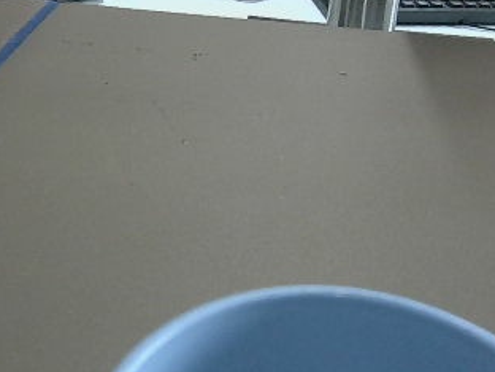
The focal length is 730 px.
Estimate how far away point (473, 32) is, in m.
0.879
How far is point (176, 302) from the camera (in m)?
0.289
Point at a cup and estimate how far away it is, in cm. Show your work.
Pixel: (362, 0)
Edges: (330, 0), (397, 5)
Span in the image = √((397 − 330)² + (5 − 0)²) = 67 px
Real span ≈ 5.4 cm
Depth = focal length × real span ÷ span in the image = 730 × 5.4 ÷ 67 = 58.8 cm
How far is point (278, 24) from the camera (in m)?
0.565
